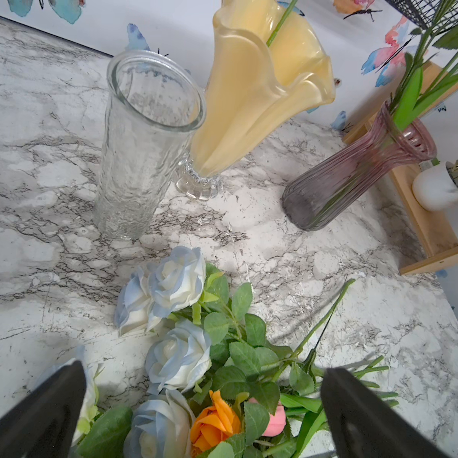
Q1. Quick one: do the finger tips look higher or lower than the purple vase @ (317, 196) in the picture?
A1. lower

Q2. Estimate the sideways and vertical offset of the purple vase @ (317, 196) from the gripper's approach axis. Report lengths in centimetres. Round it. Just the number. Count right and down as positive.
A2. [19, 5]

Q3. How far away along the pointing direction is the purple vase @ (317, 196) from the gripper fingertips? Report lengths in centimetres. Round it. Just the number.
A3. 34

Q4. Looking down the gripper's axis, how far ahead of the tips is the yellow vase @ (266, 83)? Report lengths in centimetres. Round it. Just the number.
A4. 19

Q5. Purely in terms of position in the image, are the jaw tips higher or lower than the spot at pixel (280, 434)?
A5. higher

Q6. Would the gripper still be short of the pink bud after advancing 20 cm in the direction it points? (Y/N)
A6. N

